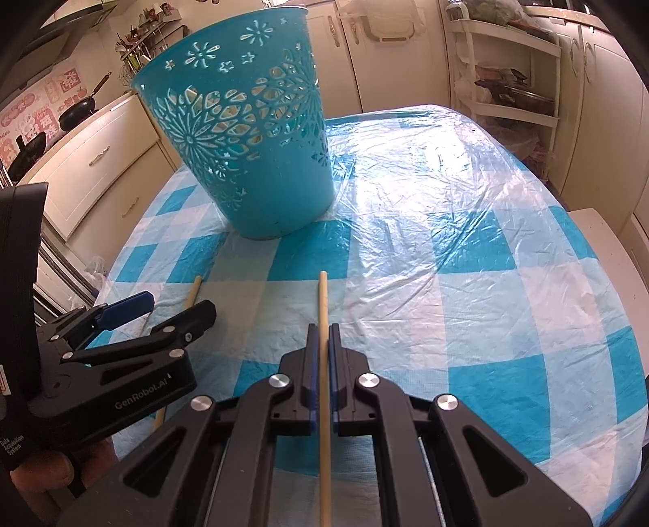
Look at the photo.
Input: How far is the spot at pixel (x=444, y=305) from me, looking through this camera?
Output: 12.3 cm
Input: Would the spot at pixel (x=133, y=232) be more than 22 cm from the camera in this shot? Yes or no?
Output: Yes
Input: From where this photo was taken, how far away is the spot at pixel (x=262, y=86)?
Output: 10.2 cm
